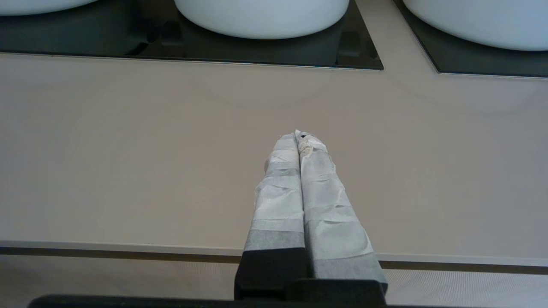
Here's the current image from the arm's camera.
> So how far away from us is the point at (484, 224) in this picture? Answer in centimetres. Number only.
21.7
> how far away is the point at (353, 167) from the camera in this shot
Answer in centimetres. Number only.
25.0
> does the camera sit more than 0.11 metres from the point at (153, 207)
yes
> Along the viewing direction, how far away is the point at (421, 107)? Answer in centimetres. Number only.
30.6
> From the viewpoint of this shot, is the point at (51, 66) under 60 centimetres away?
yes
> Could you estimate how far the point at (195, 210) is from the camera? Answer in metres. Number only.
0.217
